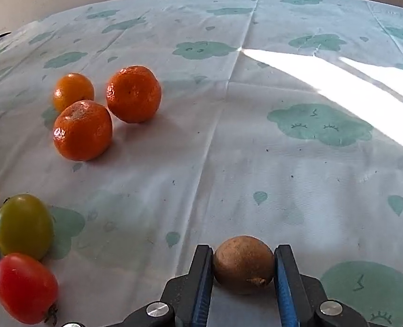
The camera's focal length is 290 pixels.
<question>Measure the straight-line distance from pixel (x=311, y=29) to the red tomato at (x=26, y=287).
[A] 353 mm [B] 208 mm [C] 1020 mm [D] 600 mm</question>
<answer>A</answer>
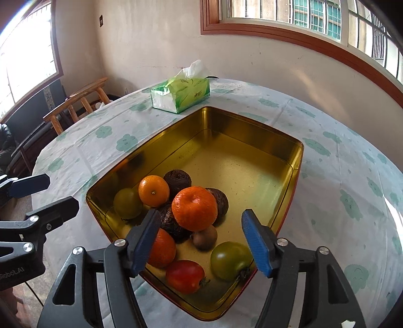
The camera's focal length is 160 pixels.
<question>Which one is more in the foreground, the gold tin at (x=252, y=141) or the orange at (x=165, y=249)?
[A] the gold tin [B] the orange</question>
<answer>B</answer>
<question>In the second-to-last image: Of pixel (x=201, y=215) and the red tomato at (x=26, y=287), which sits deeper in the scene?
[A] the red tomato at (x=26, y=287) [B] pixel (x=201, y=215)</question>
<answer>B</answer>
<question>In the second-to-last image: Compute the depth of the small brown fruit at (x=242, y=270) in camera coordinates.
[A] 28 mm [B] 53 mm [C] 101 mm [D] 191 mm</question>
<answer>C</answer>
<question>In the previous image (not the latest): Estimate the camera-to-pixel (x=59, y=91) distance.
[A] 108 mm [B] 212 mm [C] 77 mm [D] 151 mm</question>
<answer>B</answer>
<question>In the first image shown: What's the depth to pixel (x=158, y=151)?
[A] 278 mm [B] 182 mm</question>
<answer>B</answer>
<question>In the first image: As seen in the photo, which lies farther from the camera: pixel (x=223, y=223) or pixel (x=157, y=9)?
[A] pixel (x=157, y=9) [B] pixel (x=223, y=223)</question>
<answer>A</answer>
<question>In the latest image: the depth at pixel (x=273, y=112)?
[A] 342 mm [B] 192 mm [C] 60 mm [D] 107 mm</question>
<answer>A</answer>
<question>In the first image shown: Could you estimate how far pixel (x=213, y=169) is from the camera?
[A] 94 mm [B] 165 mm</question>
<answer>B</answer>
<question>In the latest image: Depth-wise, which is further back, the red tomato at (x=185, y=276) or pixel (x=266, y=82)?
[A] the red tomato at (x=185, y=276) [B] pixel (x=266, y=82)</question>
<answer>B</answer>
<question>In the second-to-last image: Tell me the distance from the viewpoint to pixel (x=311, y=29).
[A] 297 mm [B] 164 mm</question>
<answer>A</answer>
